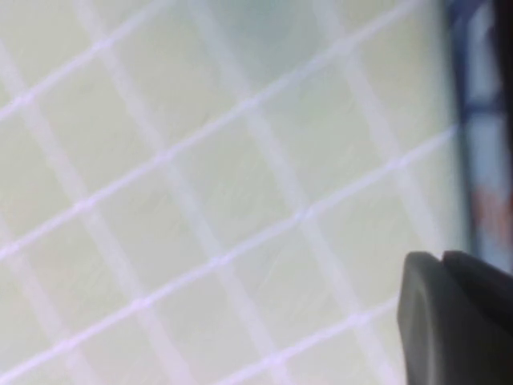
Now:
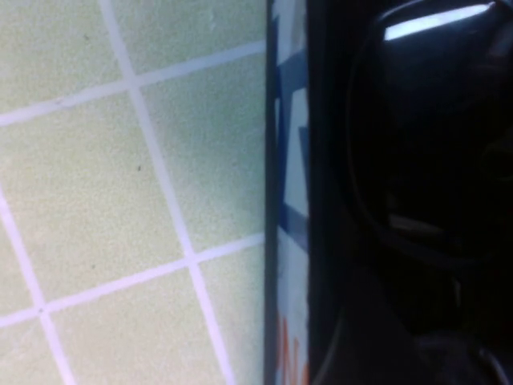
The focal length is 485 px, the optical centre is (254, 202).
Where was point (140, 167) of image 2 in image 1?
[347, 108]
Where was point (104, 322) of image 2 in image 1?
[342, 216]
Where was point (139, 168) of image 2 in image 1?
[346, 110]
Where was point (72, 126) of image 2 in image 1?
[300, 92]
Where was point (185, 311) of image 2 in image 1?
[394, 201]
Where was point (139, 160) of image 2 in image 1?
[346, 104]
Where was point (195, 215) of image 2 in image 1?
[390, 133]
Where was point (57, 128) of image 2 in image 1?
[291, 95]
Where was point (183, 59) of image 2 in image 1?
[364, 28]
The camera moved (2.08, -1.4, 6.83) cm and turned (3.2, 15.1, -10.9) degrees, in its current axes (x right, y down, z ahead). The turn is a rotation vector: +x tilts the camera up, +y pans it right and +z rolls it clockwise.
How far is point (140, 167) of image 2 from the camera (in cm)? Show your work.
Match in image 1: (347, 108)
Lens distortion: small
Corrected for the turn = (347, 108) rotated by (-3.2, -15.1, 10.9) degrees = (232, 144)
Parallax in x = 232 - 140 = 92 px
Pixels from centre = 232 - 254 = -22 px
Depth = (focal length * move right - pixels from centre * move ahead) / parallax = (485 * 2.08 - (-22) * 6.83) / 92 = (1008.8 - (-150.26)) / 92 = 1159.06 / 92 = 12.6 cm
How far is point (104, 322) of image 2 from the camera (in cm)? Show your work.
Match in image 1: (342, 216)
Lens distortion: small
Corrected for the turn = (342, 216) rotated by (-3.2, -15.1, 10.9) degrees = (207, 247)
Parallax in x = 207 - 104 = 103 px
Pixels from centre = 207 - 254 = -47 px
Depth = (focal length * move right - pixels from centre * move ahead) / parallax = (485 * 2.08 - (-47) * 6.83) / 103 = (1008.8 - (-321.01)) / 103 = 1329.81 / 103 = 12.9 cm
